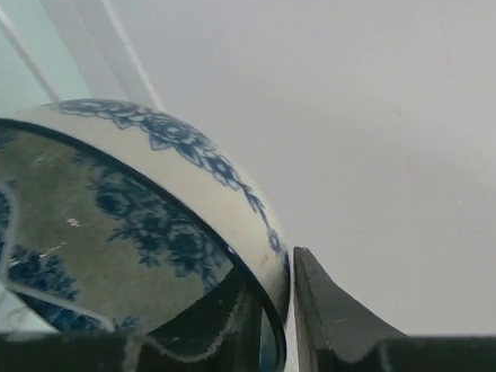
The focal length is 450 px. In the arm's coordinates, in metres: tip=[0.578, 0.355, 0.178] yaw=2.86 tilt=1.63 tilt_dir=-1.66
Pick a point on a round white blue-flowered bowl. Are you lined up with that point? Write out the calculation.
Round white blue-flowered bowl: pixel (141, 217)
Going straight down, the gripper lands at: (49, 303)
Offset right in the picture ≈ -0.013 m (measured in the arm's xy plane; from this camera angle, the point appears right of the landing spot)
Offset up in the picture ≈ 0.020 m
Picture right, in the arm's axes = (cos(yaw), sin(yaw)) = (cos(2.86), sin(2.86)) = (-0.961, 0.278)
Picture up, in the arm's axes = (-sin(yaw), cos(yaw)) = (-0.278, -0.961)
Move = offset right × picture right + offset up × picture up = -0.013 × (-0.961, 0.278) + 0.020 × (-0.278, -0.961) = (0.007, -0.023) m
New position = tip + move = (0.578, 0.355) + (0.007, -0.023) = (0.585, 0.332) m
Distance to move = √(0.007² + (-0.023)²) = 0.024 m
Lined up (within 0.02 m)? 0.024 ≥ 0.02, so no
